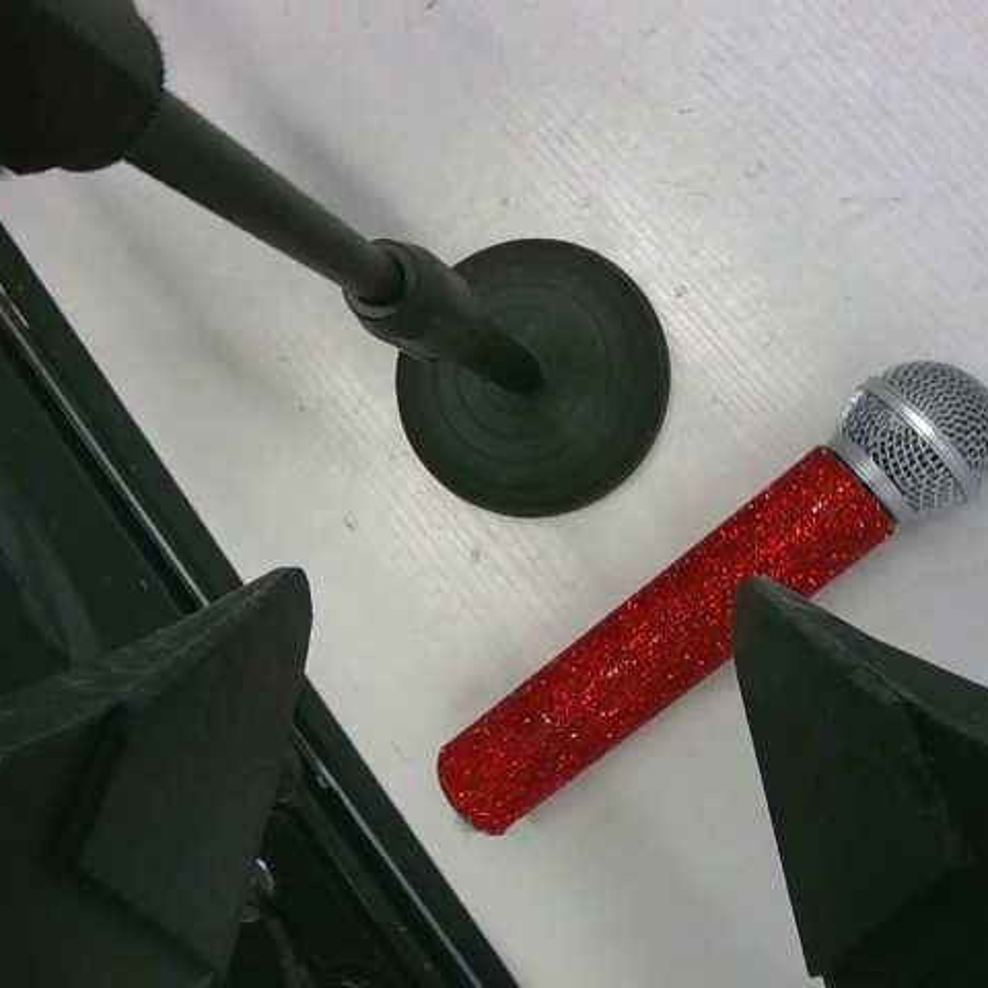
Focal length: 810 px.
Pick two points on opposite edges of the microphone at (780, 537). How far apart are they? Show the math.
True span ~ 22.7 cm
Edges: (441, 779), (986, 391)
Apparent span = sqrt((986 - 441)**2 + (779 - 391)**2) = 669 px
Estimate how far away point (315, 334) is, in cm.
35.0
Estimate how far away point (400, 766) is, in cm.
33.8
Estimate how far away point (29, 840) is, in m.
0.066
